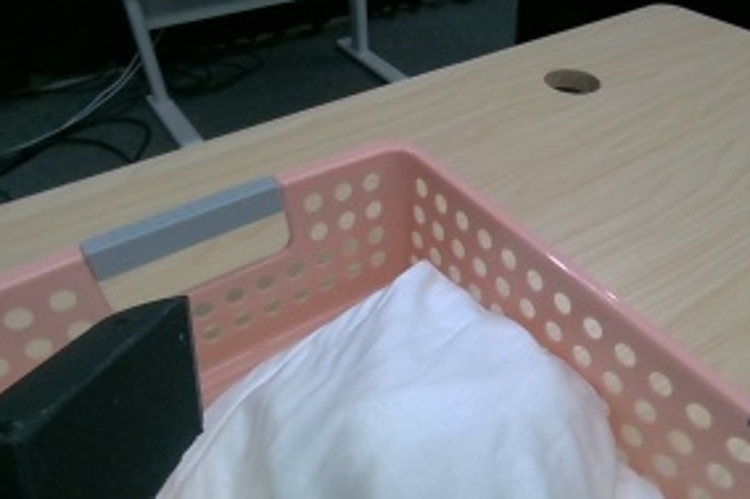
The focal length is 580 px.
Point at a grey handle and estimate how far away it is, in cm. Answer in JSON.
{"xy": [128, 246], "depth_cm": 21.9}
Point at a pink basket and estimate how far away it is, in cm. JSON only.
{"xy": [381, 209], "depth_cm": 28.4}
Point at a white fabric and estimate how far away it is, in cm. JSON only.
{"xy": [402, 468], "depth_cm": 15.7}
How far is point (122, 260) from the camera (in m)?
0.22
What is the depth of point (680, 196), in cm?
38.7
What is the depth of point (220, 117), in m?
1.87
